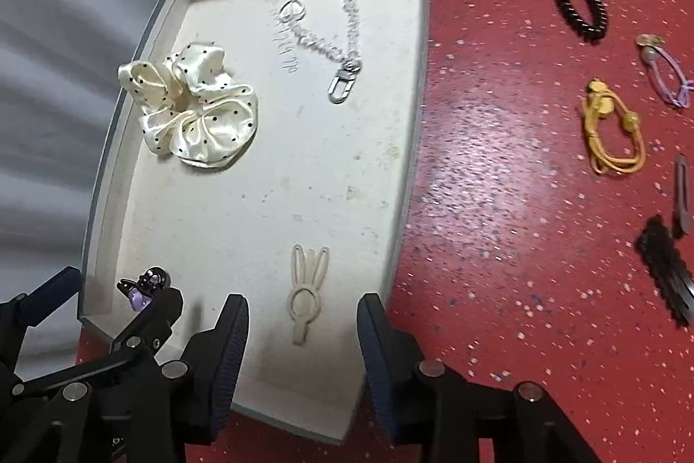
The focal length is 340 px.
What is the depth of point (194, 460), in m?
0.21
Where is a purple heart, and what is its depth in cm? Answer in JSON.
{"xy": [145, 284], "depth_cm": 21.2}
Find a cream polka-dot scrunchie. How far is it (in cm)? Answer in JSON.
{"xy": [193, 105], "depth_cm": 21.5}
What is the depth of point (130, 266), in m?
0.24
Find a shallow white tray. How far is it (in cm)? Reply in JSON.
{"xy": [415, 105], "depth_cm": 17.7}
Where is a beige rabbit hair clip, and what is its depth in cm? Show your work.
Position in the image: (306, 293)
Edges: (299, 345), (311, 249)
Apparent size = sqrt((311 - 299)**2 + (345 - 249)**2) = 97 px
Actual size ~ 5.7 cm
Depth = focal length * actual size / apparent size = 340 * 5.7 / 97 = 20.0 cm
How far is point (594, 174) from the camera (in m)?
0.15
